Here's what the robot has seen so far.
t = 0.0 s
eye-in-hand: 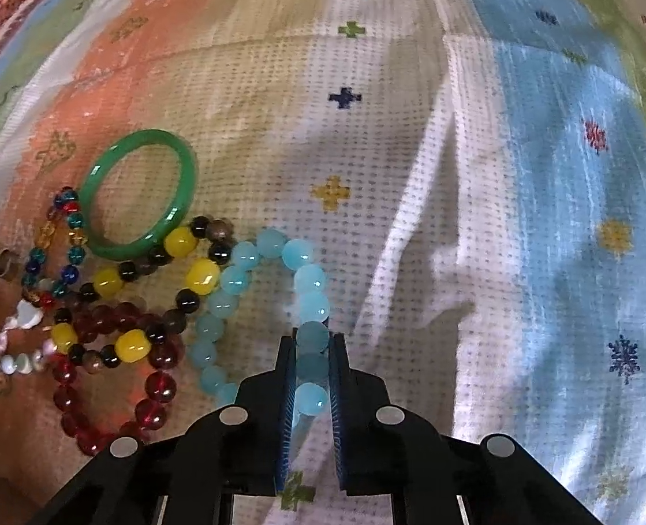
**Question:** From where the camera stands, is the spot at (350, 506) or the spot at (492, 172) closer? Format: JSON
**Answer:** {"answer": "spot at (350, 506)"}

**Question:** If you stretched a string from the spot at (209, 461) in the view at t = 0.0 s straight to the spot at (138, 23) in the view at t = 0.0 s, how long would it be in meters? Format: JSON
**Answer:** {"answer_m": 0.317}

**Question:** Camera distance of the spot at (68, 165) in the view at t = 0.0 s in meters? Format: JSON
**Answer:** {"answer_m": 0.174}

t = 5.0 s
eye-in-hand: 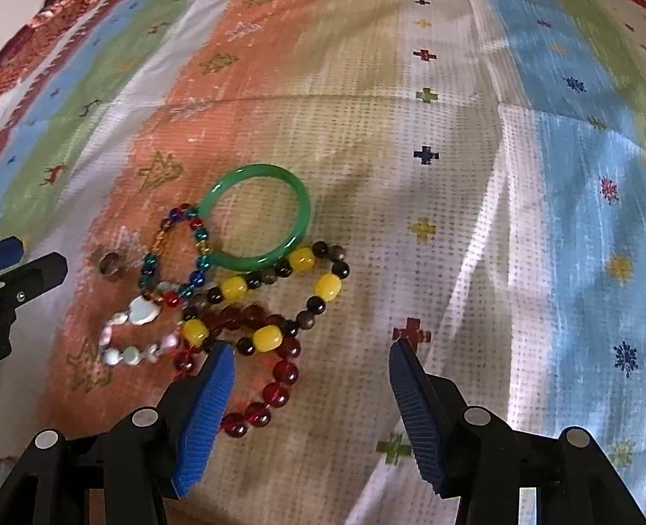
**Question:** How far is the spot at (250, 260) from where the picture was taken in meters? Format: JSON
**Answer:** {"answer_m": 0.201}

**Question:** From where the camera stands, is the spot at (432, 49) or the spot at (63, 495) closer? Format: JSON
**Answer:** {"answer": "spot at (63, 495)"}

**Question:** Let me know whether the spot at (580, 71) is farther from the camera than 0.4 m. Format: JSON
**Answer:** {"answer": false}

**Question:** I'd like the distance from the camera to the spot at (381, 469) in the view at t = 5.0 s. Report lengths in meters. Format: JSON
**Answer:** {"answer_m": 0.144}

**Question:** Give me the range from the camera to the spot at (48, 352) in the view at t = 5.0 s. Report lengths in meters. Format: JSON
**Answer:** {"answer_m": 0.191}

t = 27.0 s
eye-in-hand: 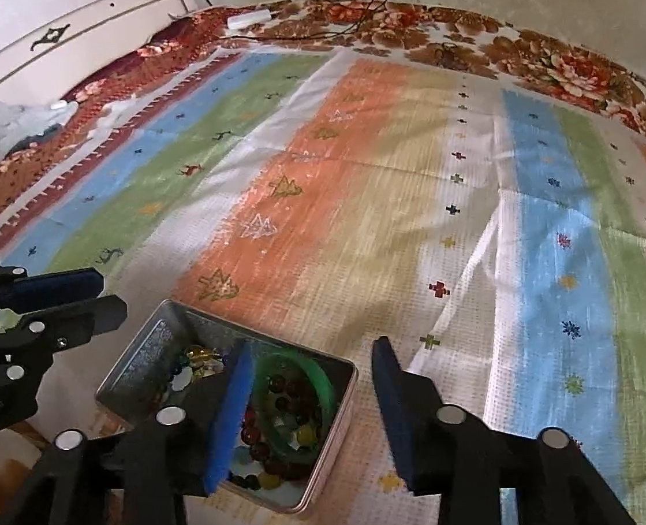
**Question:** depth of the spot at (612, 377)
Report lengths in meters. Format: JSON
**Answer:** {"answer_m": 0.230}

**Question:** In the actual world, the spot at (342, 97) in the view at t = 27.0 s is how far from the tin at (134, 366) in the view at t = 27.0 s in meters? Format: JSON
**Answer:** {"answer_m": 0.527}

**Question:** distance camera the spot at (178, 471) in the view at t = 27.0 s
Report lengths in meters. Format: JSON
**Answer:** {"answer_m": 0.061}

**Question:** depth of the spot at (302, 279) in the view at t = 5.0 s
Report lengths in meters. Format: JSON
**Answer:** {"answer_m": 0.196}

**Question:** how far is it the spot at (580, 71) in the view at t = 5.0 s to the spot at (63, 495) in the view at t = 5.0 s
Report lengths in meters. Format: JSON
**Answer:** {"answer_m": 0.422}

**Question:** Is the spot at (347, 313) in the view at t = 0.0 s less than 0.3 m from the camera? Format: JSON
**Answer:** {"answer": true}

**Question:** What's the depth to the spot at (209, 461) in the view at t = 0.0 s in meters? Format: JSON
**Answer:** {"answer_m": 0.058}

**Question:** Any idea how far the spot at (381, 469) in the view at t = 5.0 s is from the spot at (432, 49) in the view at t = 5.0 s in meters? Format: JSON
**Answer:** {"answer_m": 0.310}

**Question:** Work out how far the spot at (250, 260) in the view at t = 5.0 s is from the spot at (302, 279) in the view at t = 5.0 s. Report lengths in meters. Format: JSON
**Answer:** {"answer_m": 0.033}

